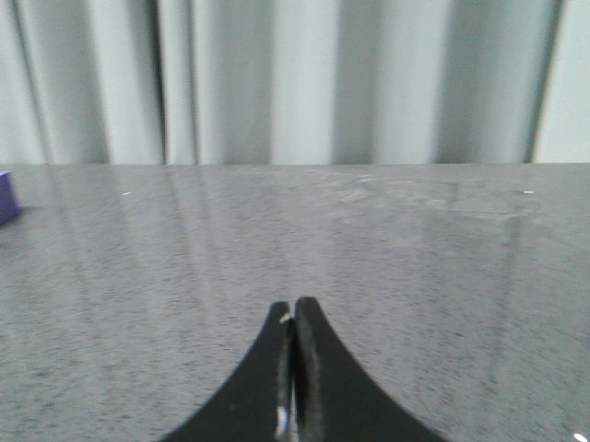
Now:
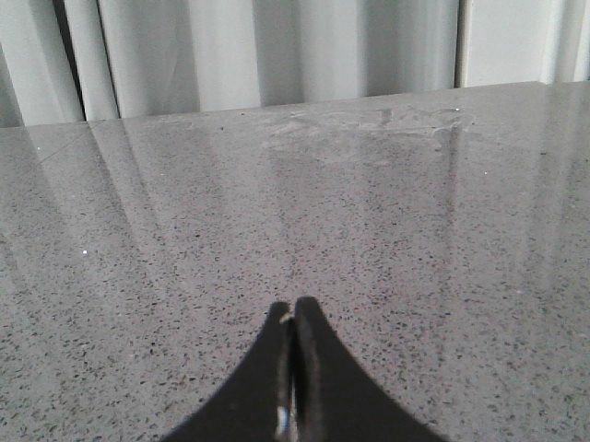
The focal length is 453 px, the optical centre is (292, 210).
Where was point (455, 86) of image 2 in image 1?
[530, 158]
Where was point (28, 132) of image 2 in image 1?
[116, 171]
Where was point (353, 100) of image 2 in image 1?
[421, 167]
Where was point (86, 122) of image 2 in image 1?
[167, 165]
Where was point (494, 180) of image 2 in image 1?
[562, 294]
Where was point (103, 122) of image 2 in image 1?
[183, 167]
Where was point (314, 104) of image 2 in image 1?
[382, 167]
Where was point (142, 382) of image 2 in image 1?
out of view
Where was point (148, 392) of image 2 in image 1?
out of view
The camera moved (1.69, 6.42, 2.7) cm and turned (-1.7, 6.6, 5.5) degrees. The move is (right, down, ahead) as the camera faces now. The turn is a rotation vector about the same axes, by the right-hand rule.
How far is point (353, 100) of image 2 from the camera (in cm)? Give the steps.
Match in image 1: (421, 167)
Lens distortion: small
With the camera's turn undone = (421, 167) rotated by (1.7, -6.6, -5.5) degrees = (361, 145)
Parallax in y = 145 − 100 = 45 px
Pixels from centre = 145 − 210 = -65 px
Depth = (focal length × move down − pixels from centre × move ahead) / parallax = (453 × 6.42 − (-65) × 2.7) / 45 = (2908.26 − (-175.5)) / 45 = 3083.76 / 45 = 68.5 cm
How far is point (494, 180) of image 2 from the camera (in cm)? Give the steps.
Match in image 1: (562, 294)
Lens distortion: small
With the camera's turn undone = (562, 294) rotated by (1.7, -6.6, -5.5) degrees = (500, 253)
Parallax in y = 253 − 180 = 73 px
Pixels from centre = 253 − 210 = 43 px
Depth = (focal length × move down − pixels from centre × move ahead) / parallax = (453 × 6.42 − 43 × 2.7) / 73 = (2908.26 − 116.1) / 73 = 2792.16 / 73 = 38.2 cm
